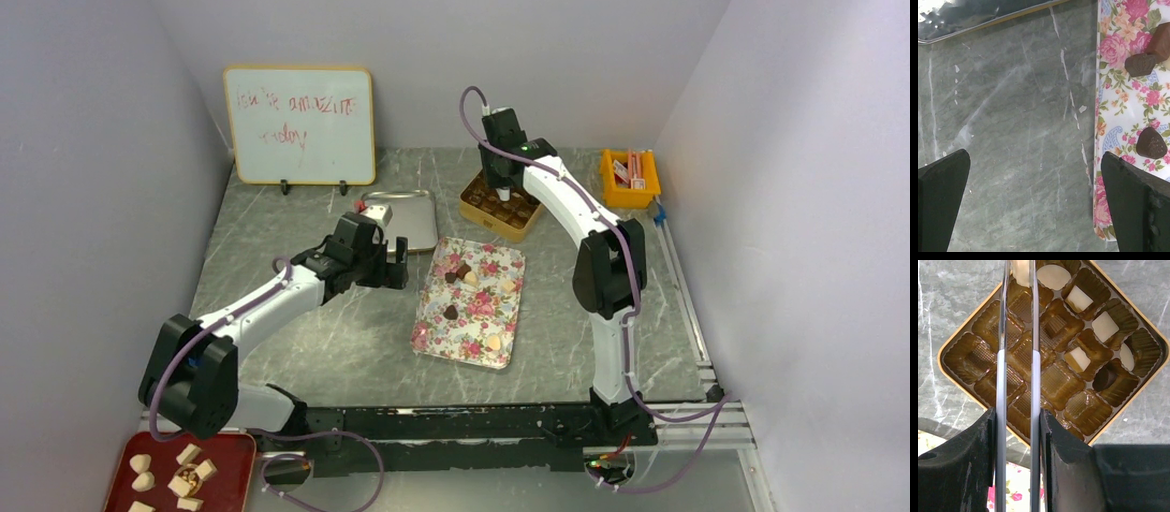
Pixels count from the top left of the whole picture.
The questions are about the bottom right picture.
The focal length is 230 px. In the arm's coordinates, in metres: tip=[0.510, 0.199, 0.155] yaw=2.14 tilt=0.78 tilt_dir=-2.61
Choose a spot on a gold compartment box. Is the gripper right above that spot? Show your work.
Gold compartment box: pixel (965, 354)
Spot straight below the gripper: (1021, 390)
Offset right in the image ≈ -0.065 m
Offset up in the image ≈ 0.044 m
Image right, in the arm's axes = (cos(yaw), sin(yaw)) = (cos(2.14), sin(2.14)) = (-0.539, 0.842)
Image up, in the arm's axes = (-sin(yaw), cos(yaw)) = (-0.842, -0.539)
Move = offset right * image right + offset up * image up = -0.065 * (-0.539, 0.842) + 0.044 * (-0.842, -0.539) = (-0.002, -0.078) m
Goal = tip + move = (0.510, 0.199) + (-0.002, -0.078) = (0.508, 0.121) m
Length of the move = sqrt((-0.002)^2 + (-0.078)^2) = 0.078 m
Lined up (within 0.02 m)? 0.078 >= 0.02, so no
